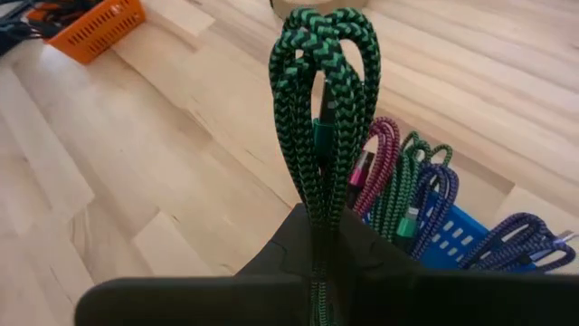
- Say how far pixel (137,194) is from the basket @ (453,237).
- The actual distance between pixel (137,194) and the basket @ (453,237) is close to 30.3 cm.
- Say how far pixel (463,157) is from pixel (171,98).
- The actual distance between pixel (463,157) and pixel (171,98) is close to 33.9 cm.
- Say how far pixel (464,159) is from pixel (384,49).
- The actual distance between pixel (464,159) and pixel (384,49) is close to 15.8 cm.
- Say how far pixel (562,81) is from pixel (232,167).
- The actual distance between pixel (562,81) and pixel (232,167) is close to 33.2 cm.
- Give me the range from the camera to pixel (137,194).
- Pixel (137,194) lies at roughly 32.0 cm from the camera.
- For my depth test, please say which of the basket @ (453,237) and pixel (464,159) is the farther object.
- In this photo, of the basket @ (453,237) and pixel (464,159), the more distant one is pixel (464,159).
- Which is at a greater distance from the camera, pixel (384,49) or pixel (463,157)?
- Of pixel (384,49) and pixel (463,157), the one sitting further away is pixel (384,49).
